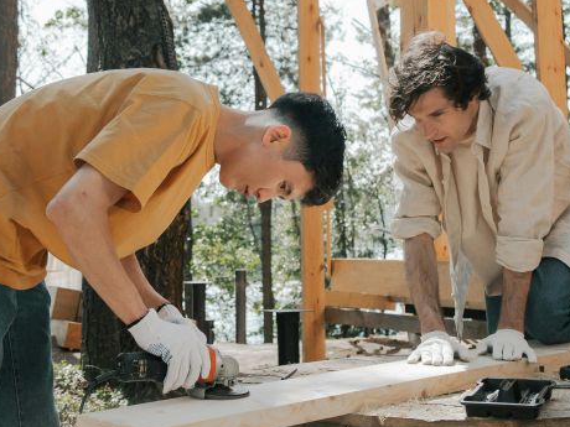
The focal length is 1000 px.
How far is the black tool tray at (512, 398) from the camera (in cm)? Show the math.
Endpoints: (462, 397), (550, 399)
Real size ≈ 20.3 cm
Apparent size = sqrt((550 - 462)^2 + (399 - 397)^2) = 88 px
Depth = focal length * real size / apparent size = 1000 * 20.3 / 88 = 230.7 cm
